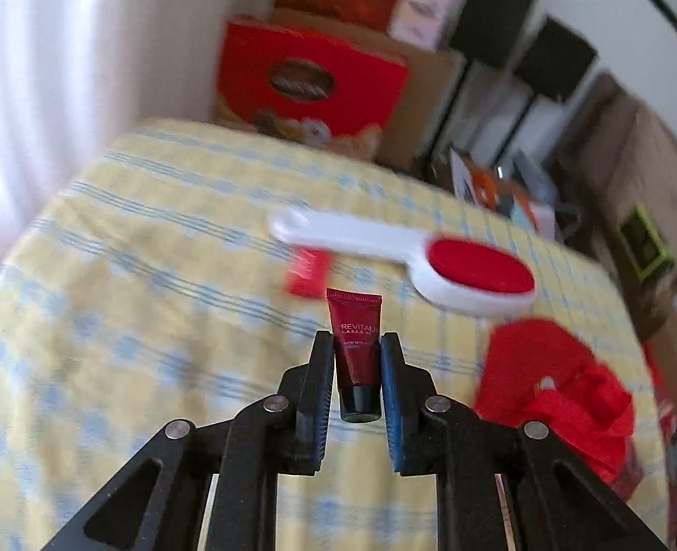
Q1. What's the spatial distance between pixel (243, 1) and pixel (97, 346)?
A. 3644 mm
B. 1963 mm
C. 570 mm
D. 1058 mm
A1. C. 570 mm

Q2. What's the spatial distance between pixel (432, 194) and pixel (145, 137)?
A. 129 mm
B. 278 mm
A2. B. 278 mm

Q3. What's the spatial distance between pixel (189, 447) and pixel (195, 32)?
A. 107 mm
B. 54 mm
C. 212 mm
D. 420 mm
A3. D. 420 mm

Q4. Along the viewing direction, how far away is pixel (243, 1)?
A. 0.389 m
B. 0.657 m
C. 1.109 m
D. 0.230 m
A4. A. 0.389 m

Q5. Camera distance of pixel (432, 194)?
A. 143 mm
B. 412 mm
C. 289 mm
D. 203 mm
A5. C. 289 mm

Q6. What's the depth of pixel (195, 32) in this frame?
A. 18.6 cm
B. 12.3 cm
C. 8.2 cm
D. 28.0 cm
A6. D. 28.0 cm

